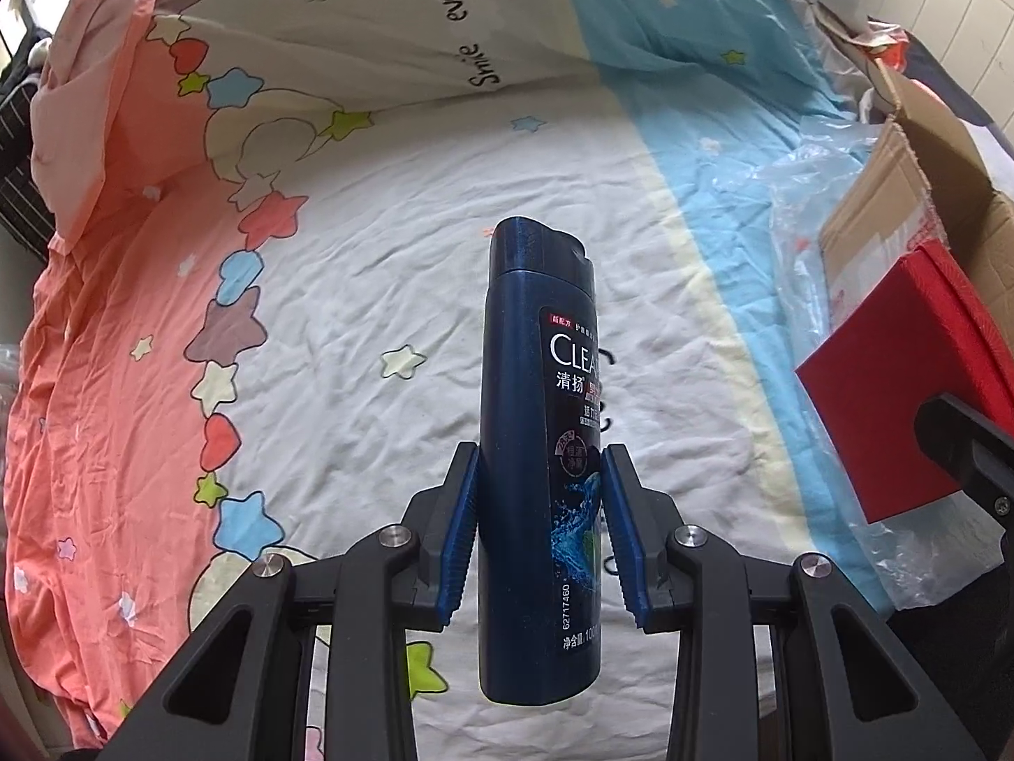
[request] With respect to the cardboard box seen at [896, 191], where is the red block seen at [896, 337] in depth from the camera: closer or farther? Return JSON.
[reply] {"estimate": "closer"}
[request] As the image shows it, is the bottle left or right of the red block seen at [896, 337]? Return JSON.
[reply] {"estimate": "left"}
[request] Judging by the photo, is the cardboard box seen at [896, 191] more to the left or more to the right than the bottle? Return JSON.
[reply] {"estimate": "right"}
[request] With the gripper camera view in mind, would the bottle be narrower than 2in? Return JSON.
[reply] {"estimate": true}
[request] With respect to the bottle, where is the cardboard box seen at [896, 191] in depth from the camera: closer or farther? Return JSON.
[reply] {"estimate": "farther"}
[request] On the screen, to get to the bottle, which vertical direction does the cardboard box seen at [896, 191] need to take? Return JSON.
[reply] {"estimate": "down"}
